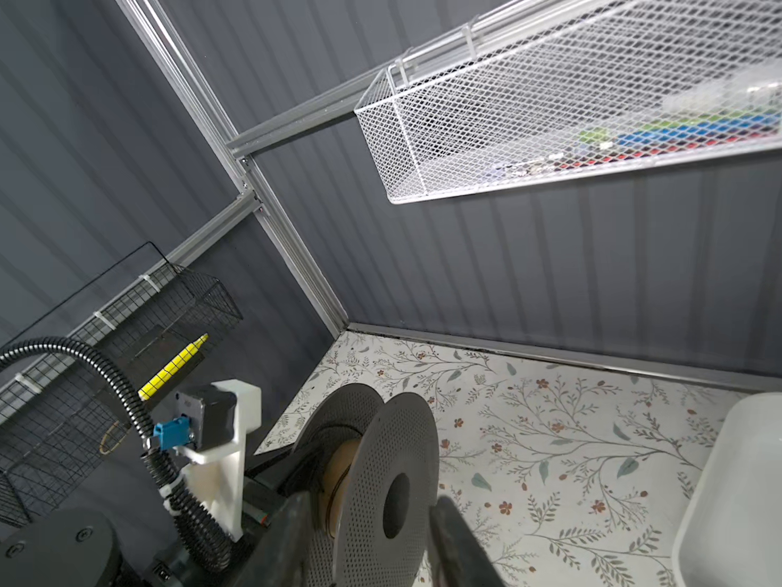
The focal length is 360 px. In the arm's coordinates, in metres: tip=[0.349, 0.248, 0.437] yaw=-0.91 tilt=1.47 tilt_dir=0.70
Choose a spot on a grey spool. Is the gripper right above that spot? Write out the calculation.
Grey spool: pixel (396, 467)
Where the gripper would land: below the picture
Offset right in the picture ≈ -0.059 m
Offset up in the picture ≈ 0.149 m
Picture right, in the arm's axes = (cos(yaw), sin(yaw)) = (cos(-0.91), sin(-0.91)) = (0.614, -0.790)
Picture up, in the arm's axes = (-sin(yaw), cos(yaw)) = (0.790, 0.614)
Move = offset right * picture right + offset up * picture up = -0.059 * (0.614, -0.790) + 0.149 * (0.790, 0.614) = (0.081, 0.138) m
Goal = tip + move = (0.349, 0.248) + (0.081, 0.138) = (0.430, 0.386) m
Distance to move = sqrt(0.081^2 + 0.138^2) = 0.160 m
Lined up (within 0.02 m)? 0.160 >= 0.02, so no
